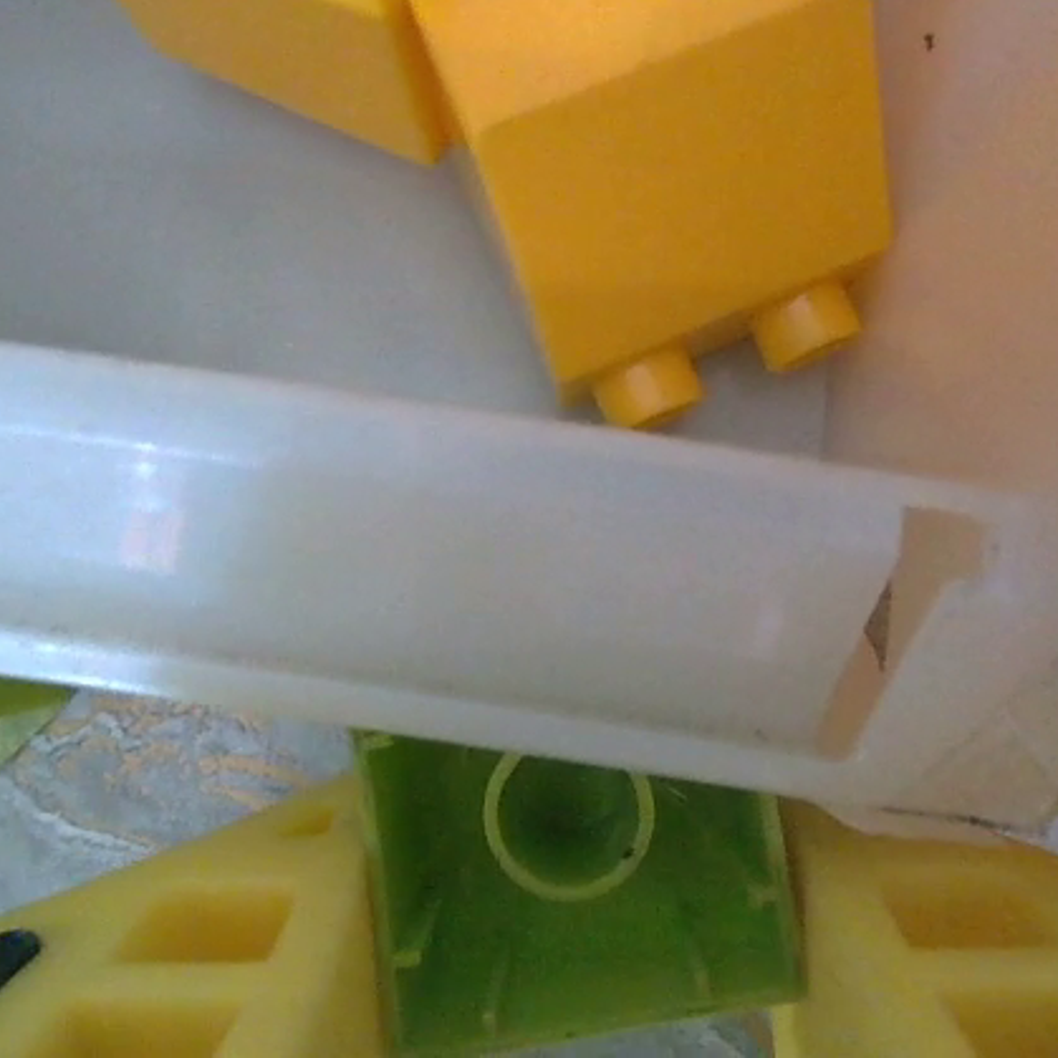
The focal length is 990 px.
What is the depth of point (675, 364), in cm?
8.3
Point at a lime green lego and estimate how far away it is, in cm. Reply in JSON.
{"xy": [576, 895], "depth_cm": 7.0}
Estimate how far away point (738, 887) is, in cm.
7.3
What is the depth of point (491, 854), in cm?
7.6
